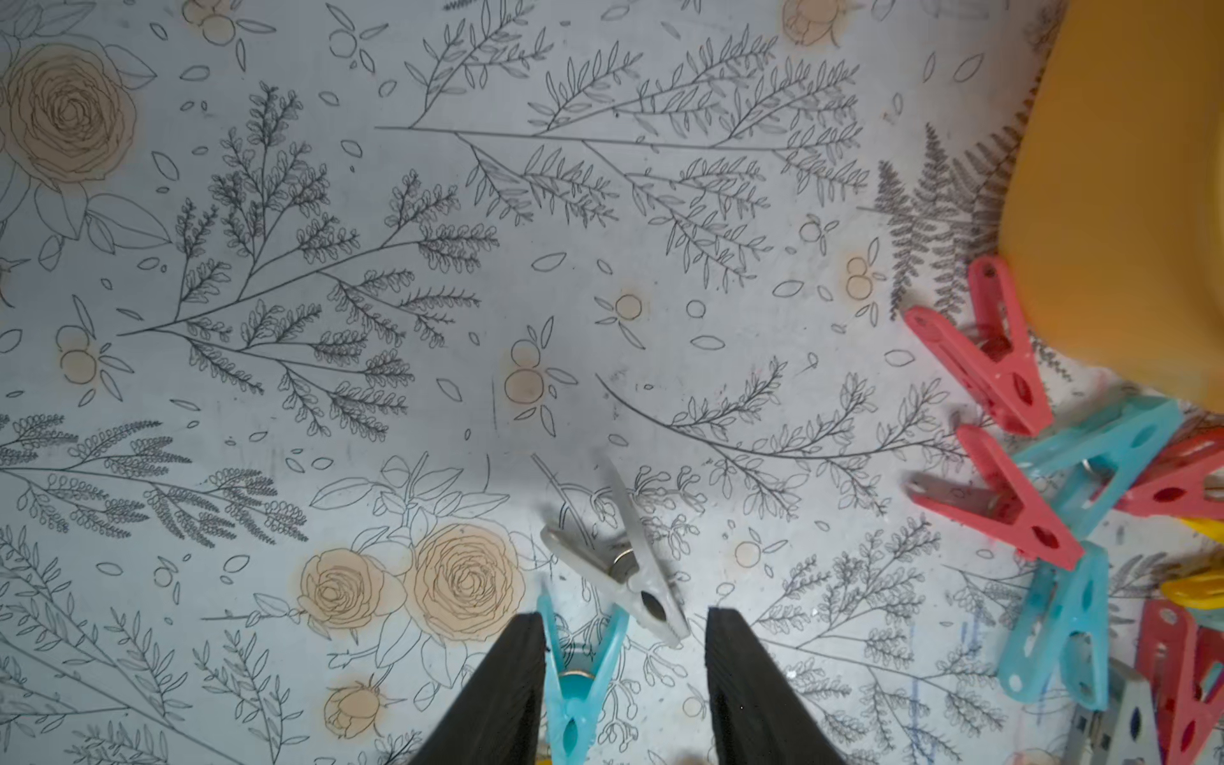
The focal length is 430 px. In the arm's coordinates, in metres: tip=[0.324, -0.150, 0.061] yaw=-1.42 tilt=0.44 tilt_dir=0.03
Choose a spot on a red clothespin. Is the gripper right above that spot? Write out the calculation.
Red clothespin: at (992, 364)
Where the gripper would land: (608, 537)
Offset right in the image ≈ 0.121 m
Offset up in the image ≈ 0.053 m
Image right, in the arm's axes = (cos(yaw), sin(yaw)) = (cos(-1.42), sin(-1.42)) = (0.150, -0.989)
Image up, in the arm's axes = (-sin(yaw), cos(yaw)) = (0.989, 0.150)
Move = offset right × image right + offset up × image up = 0.121 × (0.150, -0.989) + 0.053 × (0.989, 0.150) = (0.071, -0.112) m
Target = tip + move = (0.324, -0.150) + (0.071, -0.112) = (0.395, -0.262) m
Distance to move = √(0.071² + (-0.112)²) = 0.133 m
Lined up (within 0.02 m)? 0.133 ≥ 0.02, so no
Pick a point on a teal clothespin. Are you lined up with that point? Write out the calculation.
Teal clothespin: at (1068, 596)
Where the gripper would land: (608, 537)
Offset right in the image ≈ 0.151 m
Offset up in the image ≈ -0.018 m
Image right, in the arm's axes = (cos(yaw), sin(yaw)) = (cos(-1.42), sin(-1.42)) = (0.150, -0.989)
Image up, in the arm's axes = (-sin(yaw), cos(yaw)) = (0.989, 0.150)
Move = offset right × image right + offset up × image up = 0.151 × (0.150, -0.989) + (-0.018) × (0.989, 0.150) = (0.005, -0.152) m
Target = tip + move = (0.324, -0.150) + (0.005, -0.152) = (0.329, -0.302) m
Distance to move = √(0.005² + (-0.152)²) = 0.152 m
Lined up (within 0.02 m)? 0.152 ≥ 0.02, so no
